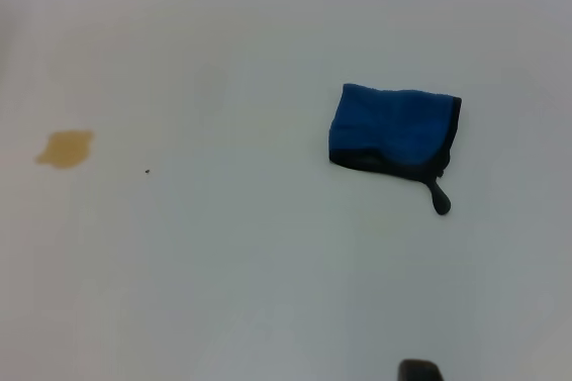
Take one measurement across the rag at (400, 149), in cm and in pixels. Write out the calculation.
Physical span ≈ 11.5 cm
Endpoints: (328, 142), (449, 154)
Span in pixels = √((449 - 328)² + (154 - 142)²) = 122 px
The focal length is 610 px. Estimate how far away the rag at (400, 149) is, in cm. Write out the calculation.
Distance = focal length × physical span / span in pixels = 610 × 11.5 / 122 = 57.5 cm
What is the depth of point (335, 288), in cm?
52.5
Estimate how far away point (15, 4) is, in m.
0.714
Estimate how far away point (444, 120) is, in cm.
59.2
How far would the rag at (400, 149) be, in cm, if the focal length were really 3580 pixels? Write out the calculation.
Distance = focal length × physical span / span in pixels = 3580 × 11.5 / 122 = 337.5 cm
